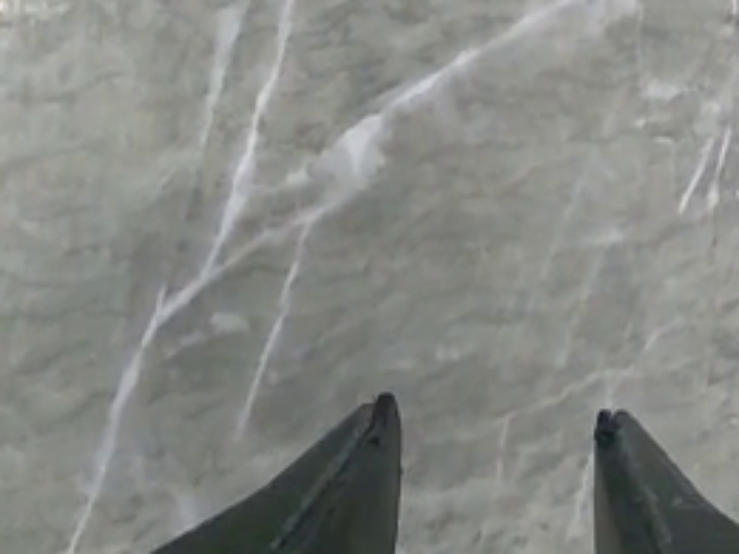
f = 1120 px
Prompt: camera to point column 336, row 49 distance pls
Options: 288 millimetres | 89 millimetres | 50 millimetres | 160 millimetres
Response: 288 millimetres

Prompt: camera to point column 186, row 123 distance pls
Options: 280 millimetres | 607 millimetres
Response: 280 millimetres

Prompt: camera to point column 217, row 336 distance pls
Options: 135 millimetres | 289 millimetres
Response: 289 millimetres

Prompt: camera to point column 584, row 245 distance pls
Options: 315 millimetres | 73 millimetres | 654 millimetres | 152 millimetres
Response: 315 millimetres

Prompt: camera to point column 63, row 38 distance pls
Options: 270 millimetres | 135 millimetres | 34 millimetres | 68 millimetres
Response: 270 millimetres

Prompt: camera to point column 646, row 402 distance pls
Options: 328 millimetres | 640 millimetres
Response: 328 millimetres

